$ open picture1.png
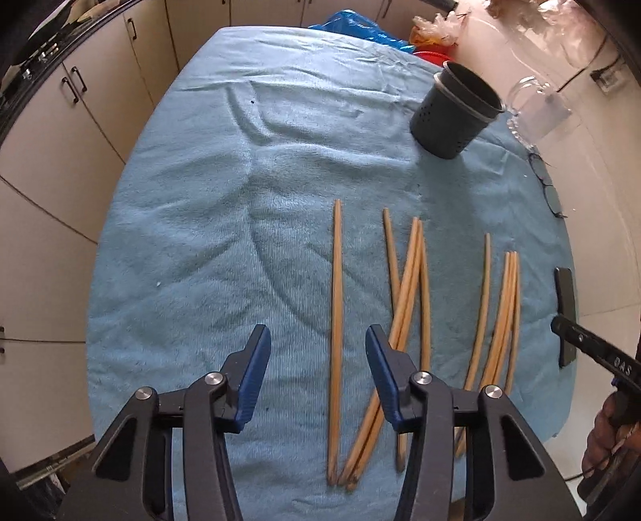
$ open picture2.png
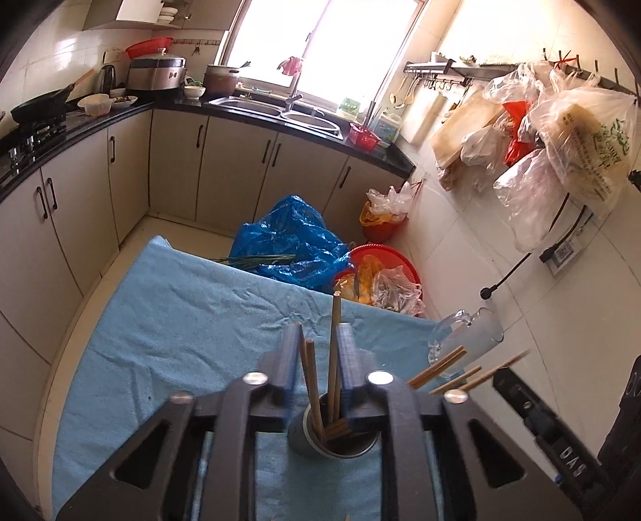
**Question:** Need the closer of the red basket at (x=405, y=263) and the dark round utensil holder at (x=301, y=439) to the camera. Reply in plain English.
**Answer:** When the red basket at (x=405, y=263) and the dark round utensil holder at (x=301, y=439) are compared by distance to the camera, the closer is the dark round utensil holder.

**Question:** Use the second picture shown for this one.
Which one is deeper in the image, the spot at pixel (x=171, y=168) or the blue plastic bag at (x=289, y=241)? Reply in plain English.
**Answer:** Seen from the camera, of the blue plastic bag at (x=289, y=241) and the spot at pixel (x=171, y=168) the further one is the spot at pixel (x=171, y=168).

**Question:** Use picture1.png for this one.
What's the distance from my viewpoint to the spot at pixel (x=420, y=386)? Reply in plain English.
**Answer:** Seen from the camera, the spot at pixel (x=420, y=386) lies at a depth of 7.1cm.

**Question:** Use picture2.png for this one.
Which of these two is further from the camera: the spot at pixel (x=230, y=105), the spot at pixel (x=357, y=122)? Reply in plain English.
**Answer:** Between the spot at pixel (x=230, y=105) and the spot at pixel (x=357, y=122), the greater distance from the camera belongs to the spot at pixel (x=357, y=122).

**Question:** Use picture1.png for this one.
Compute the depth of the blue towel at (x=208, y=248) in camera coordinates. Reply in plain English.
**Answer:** The z-distance from the camera to the blue towel at (x=208, y=248) is 16.7cm.

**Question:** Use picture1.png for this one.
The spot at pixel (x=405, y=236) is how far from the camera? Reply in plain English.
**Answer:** Along the camera's viewing axis, the spot at pixel (x=405, y=236) is 20.3cm out.

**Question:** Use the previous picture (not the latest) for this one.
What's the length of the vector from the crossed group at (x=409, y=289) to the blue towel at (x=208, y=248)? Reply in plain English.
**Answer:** The blue towel at (x=208, y=248) lies at a distance from the crossed group at (x=409, y=289) of about 15.5cm.

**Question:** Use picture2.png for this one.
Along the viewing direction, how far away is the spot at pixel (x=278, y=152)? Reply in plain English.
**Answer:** The camera sees the spot at pixel (x=278, y=152) at a depth of 111.9cm.

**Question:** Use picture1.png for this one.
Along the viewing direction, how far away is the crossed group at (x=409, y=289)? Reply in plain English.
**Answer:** The crossed group at (x=409, y=289) sits 18.2cm from the camera.

